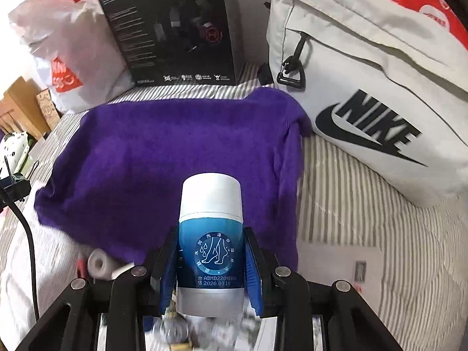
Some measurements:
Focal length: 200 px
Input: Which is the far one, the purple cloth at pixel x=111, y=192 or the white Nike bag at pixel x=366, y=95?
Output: The purple cloth is further.
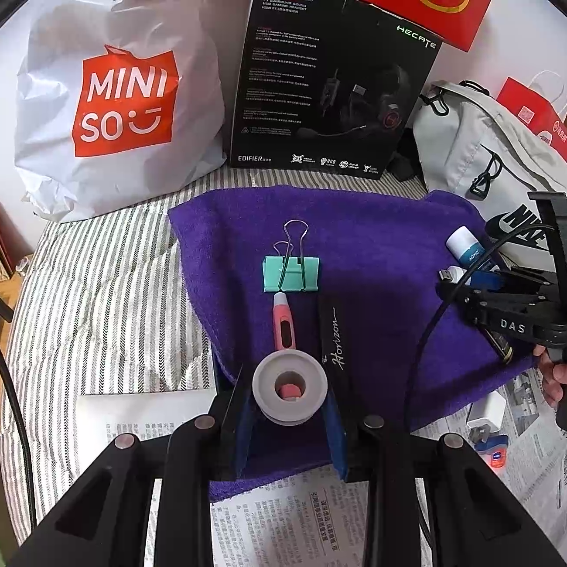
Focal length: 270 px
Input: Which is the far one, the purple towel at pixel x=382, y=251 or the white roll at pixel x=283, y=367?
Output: The purple towel is further.
